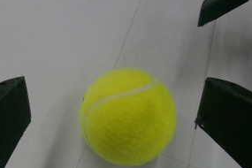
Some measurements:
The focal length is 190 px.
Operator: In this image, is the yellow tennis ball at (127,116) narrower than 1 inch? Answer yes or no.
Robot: no
